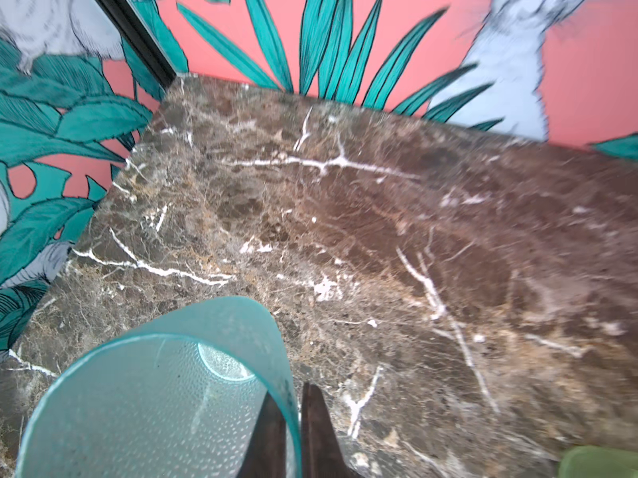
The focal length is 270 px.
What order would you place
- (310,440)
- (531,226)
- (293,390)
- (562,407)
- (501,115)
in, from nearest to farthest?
(310,440), (293,390), (562,407), (531,226), (501,115)

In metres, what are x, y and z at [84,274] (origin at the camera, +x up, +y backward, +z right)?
(-0.051, -0.372, -0.359)

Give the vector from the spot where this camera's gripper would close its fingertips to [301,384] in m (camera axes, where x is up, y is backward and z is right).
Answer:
(-0.095, -0.196, -0.009)

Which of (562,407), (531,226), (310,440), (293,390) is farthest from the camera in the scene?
(531,226)

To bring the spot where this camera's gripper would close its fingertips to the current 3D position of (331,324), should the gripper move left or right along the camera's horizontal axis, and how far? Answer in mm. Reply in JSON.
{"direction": "right", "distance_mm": 23}

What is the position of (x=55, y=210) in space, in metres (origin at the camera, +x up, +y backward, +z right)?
(0.045, -0.403, -0.440)

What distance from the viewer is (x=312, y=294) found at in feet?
1.05

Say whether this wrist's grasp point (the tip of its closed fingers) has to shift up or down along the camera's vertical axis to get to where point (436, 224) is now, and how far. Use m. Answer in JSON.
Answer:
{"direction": "up", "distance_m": 0.068}

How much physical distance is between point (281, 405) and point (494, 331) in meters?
0.28

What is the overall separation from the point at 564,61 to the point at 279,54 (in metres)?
0.31

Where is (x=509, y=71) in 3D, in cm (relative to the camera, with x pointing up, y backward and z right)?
(16.0, -30.3, 19.1)

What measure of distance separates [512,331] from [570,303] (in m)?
0.06

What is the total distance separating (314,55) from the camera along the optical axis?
0.37m

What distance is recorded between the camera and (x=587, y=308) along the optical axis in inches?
11.07

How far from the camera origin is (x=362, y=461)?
0.853 ft

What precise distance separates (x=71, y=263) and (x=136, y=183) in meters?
0.15

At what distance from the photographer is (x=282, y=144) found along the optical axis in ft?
1.29

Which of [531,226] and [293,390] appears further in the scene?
[531,226]

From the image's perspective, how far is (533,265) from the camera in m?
0.30

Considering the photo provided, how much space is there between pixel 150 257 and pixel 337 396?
30.6 cm

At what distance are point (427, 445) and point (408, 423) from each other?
22 mm

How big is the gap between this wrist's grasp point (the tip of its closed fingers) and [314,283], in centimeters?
23.0

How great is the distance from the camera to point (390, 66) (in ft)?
1.12

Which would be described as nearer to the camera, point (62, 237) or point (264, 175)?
point (264, 175)

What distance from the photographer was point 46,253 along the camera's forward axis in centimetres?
40.8

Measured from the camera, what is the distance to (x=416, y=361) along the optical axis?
283 mm

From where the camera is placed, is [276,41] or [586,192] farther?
[276,41]
